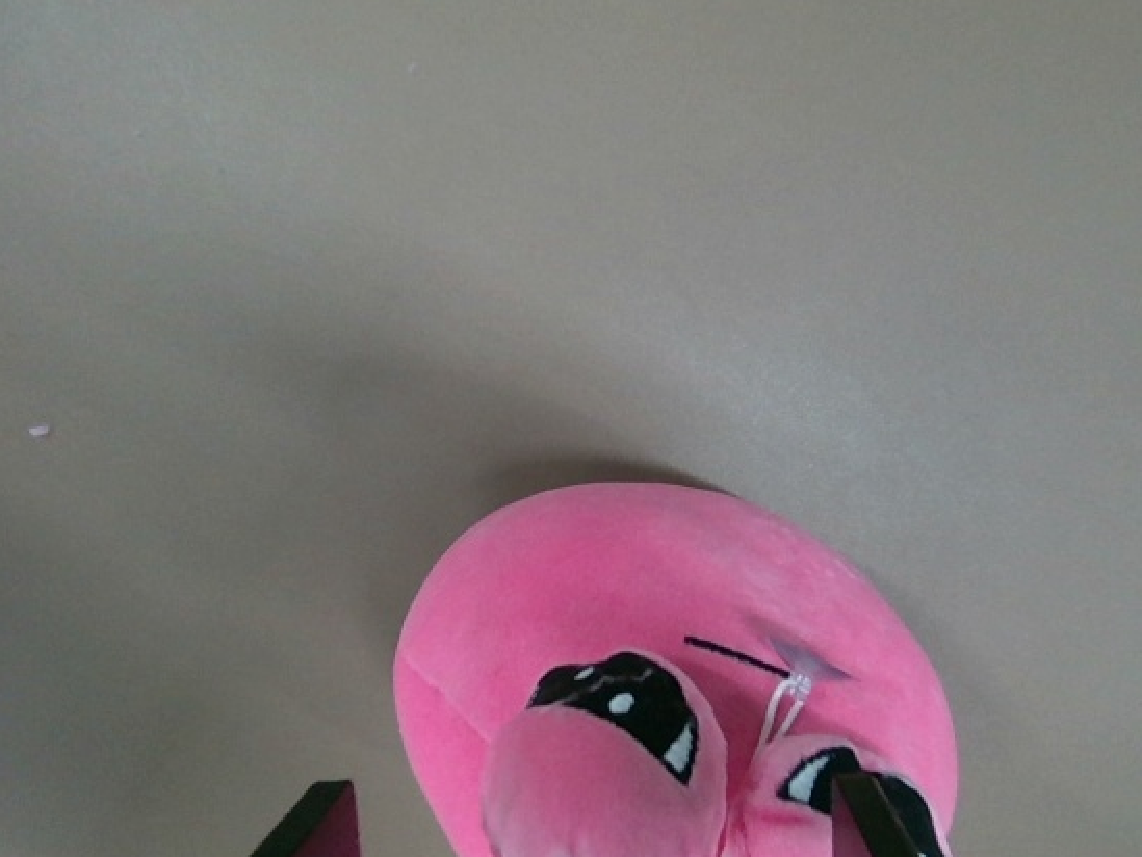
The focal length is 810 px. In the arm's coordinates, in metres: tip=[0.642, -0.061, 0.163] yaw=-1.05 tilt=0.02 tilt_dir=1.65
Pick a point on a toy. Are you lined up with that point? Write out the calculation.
Toy: pixel (666, 704)
Where the gripper would land: (596, 793)
Offset right in the image ≈ 0.014 m
Offset up in the image ≈ 0.015 m
Image right, in the arm's axes = (cos(yaw), sin(yaw)) = (cos(-1.05), sin(-1.05)) = (0.498, -0.867)
Image up, in the arm's axes = (-sin(yaw), cos(yaw)) = (0.867, 0.498)
Move = offset right × image right + offset up × image up = 0.014 × (0.498, -0.867) + 0.015 × (0.867, 0.498) = (0.020, -0.005) m
Target = tip + move = (0.642, -0.061) + (0.020, -0.005) = (0.662, -0.066) m
Length of the move = √(0.020² + (-0.005)²) = 0.021 m
Lined up (within 0.02 m)? 0.021 ≥ 0.02, so no
